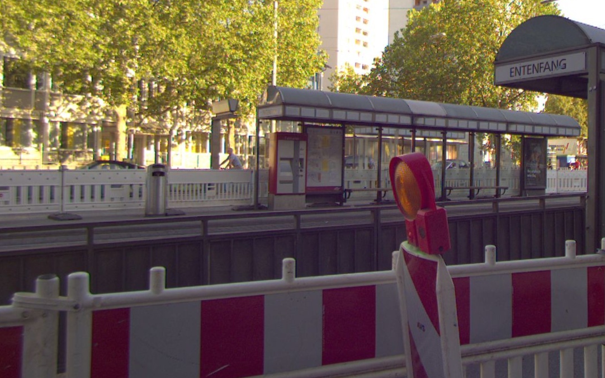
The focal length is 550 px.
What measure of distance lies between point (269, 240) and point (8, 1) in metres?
24.6

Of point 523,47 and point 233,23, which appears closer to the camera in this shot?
point 523,47

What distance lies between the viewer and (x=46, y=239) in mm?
10429

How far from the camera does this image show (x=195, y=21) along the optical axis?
36.3m

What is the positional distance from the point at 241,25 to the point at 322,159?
66.7 ft

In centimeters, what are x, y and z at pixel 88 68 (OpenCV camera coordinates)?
(-1234, -688, 3453)

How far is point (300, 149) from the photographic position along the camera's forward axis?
14.8 meters

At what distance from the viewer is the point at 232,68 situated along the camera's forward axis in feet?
113

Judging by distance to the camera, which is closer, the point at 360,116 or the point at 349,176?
the point at 360,116

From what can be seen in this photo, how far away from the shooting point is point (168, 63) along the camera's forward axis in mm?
33674

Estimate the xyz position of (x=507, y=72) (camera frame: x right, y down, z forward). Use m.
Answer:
(2.67, -1.46, 6.80)

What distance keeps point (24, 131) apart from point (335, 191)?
30.9 metres

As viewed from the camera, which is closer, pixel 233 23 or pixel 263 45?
pixel 263 45

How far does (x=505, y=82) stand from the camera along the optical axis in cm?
734

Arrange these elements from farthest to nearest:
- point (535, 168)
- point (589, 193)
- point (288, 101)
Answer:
point (535, 168) → point (288, 101) → point (589, 193)

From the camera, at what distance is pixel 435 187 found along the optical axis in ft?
59.7

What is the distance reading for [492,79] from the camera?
7.19 meters

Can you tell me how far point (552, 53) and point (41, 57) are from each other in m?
32.1

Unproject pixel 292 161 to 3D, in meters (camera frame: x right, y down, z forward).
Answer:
(-0.21, -0.71, 14.74)

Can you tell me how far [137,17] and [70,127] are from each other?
14.3 metres

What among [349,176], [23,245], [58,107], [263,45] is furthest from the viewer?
[58,107]

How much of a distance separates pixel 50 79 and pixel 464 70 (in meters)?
27.5

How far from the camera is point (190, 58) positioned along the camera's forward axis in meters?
38.1
